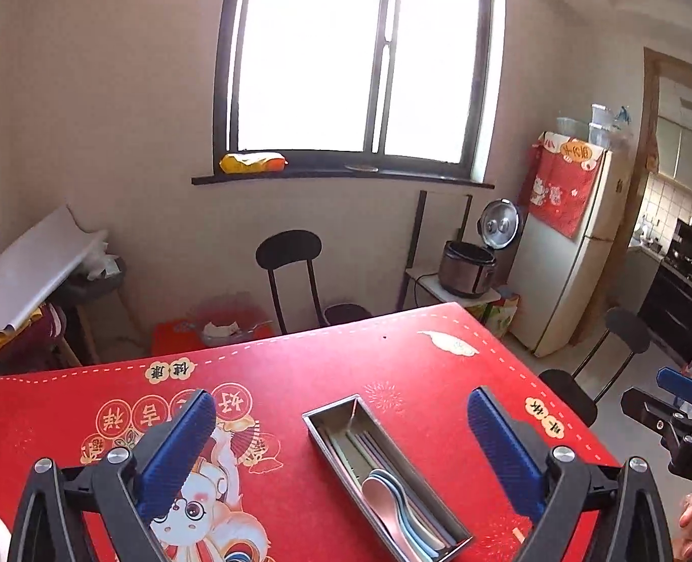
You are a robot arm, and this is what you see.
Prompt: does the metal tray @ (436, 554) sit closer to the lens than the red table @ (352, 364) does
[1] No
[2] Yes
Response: 2

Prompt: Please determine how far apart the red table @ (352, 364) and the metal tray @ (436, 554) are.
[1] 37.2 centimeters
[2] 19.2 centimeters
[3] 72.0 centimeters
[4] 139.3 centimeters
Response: 1

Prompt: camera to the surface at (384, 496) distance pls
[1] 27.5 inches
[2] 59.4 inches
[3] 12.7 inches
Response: 3

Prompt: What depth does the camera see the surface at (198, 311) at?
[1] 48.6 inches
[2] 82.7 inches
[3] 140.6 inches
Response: 1

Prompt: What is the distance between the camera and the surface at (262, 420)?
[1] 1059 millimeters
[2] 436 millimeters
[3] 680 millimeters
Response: 2

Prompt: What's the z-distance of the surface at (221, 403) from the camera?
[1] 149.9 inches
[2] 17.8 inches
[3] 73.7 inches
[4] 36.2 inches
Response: 2

